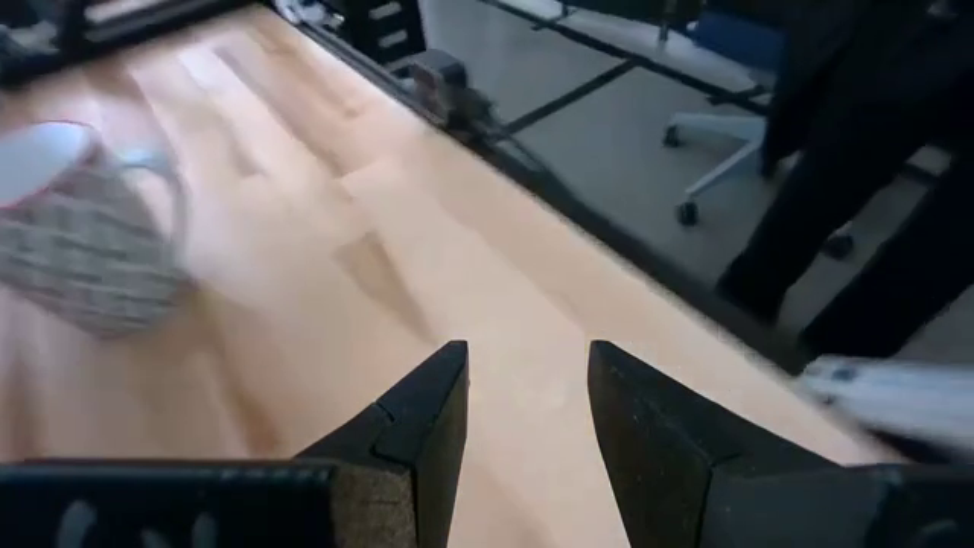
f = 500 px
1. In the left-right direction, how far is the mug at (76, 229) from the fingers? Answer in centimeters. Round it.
22 centimeters to the left, approximately.
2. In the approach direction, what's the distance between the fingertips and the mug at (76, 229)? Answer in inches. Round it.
About 5 inches.
